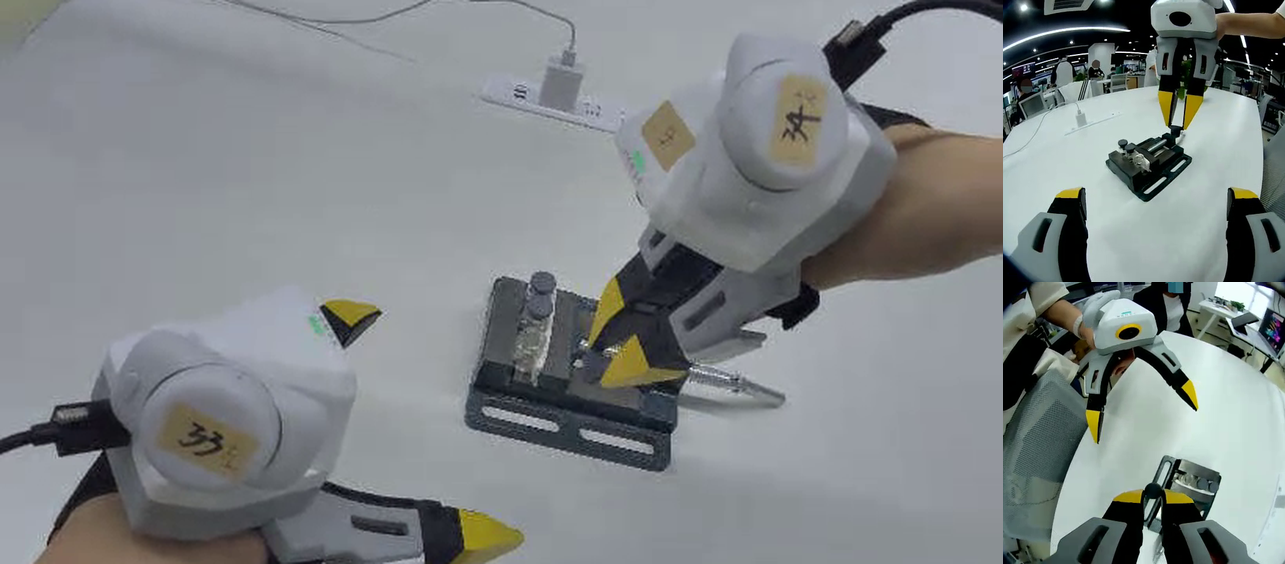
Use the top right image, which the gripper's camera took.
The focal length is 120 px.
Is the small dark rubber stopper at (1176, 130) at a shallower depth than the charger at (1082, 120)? Yes
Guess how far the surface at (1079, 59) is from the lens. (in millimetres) 4525
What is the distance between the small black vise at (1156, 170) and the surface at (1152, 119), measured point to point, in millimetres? 296
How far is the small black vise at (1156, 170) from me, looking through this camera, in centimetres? 21.9
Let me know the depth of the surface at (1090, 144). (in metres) 0.342
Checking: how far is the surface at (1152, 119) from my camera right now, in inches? 18.9
